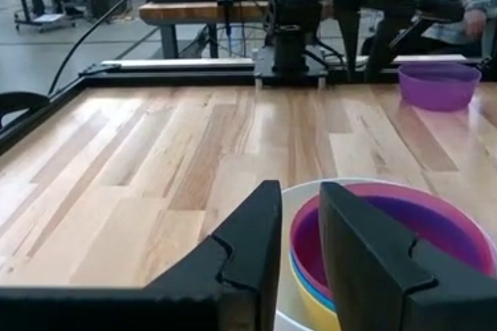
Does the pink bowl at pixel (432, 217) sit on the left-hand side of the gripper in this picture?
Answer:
no
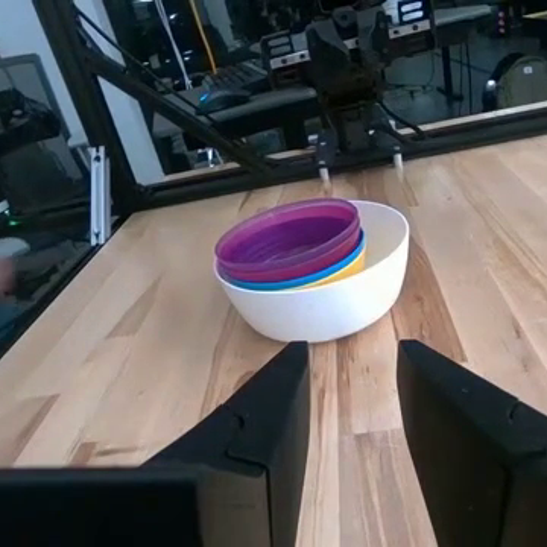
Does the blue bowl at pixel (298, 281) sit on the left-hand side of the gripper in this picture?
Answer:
yes
